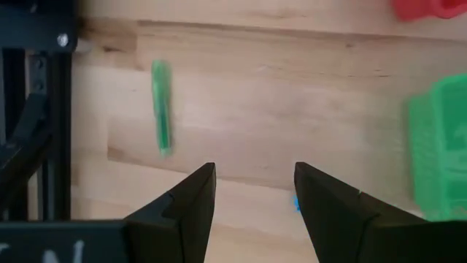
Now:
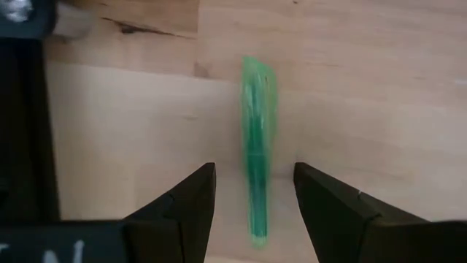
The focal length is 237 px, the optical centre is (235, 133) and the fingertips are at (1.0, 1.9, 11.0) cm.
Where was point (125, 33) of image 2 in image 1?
[107, 51]
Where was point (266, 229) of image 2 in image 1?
[170, 142]
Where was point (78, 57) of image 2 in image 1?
[86, 61]
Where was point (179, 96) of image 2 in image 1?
[129, 80]
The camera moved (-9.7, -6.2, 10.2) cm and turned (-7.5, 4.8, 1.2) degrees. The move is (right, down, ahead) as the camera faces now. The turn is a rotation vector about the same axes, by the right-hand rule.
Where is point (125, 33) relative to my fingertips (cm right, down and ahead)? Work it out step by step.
In image 1: (107, 51)
Lens distortion: small
Without the rotation = (107, 51) rotated by (7.5, -4.8, -1.2) degrees = (69, 12)
Disparity in x = 69 - 125 = -56 px
Pixels from centre = 69 - 235 = -166 px
Depth = (focal length * move right - pixels from centre * move ahead) / disparity = (237 * (-9.7) - (-166) * 10.2) / (-56) = (-2298.9 - (-1693.2)) / (-56) = -605.7 / (-56) = 10.8 cm
Right of the camera = (x - centre x) * depth / focal length = (125 - 235) * 10.8 / 237 = -5.0 cm
Down from the camera = (y - centre y) * depth / focal length = (33 - 133) * 10.8 / 237 = -4.6 cm
Offset = (right, down, depth) - fingertips = (-5.0, -4.6, 10.8) - (1.0, 1.9, 11.0) = (-6.0, -6.5, -0.2) cm
If I closed now, would that point be between the fingertips? no
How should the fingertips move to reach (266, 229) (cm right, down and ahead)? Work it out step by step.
In image 1: (170, 142)
Lens distortion: small
Without the rotation = (170, 142) rotated by (7.5, -4.8, -1.2) degrees = (148, 112)
Disparity in x = 148 - 266 = -118 px
Pixels from centre = 148 - 235 = -87 px
Depth = (focal length * move right - pixels from centre * move ahead) / disparity = (237 * (-9.7) - (-87) * 10.2) / (-118) = (-2298.9 - (-887.4)) / (-118) = -1411.5 / (-118) = 12.0 cm
Right of the camera = (x - centre x) * depth / focal length = (266 - 235) * 12.0 / 237 = 1.6 cm
Down from the camera = (y - centre y) * depth / focal length = (229 - 133) * 12.0 / 237 = 4.9 cm
Offset = (right, down, depth) - fingertips = (1.6, 4.9, 12.0) - (1.0, 1.9, 11.0) = (0.6, 3.0, 1.0) cm
If I closed now, would that point be between the fingertips? no
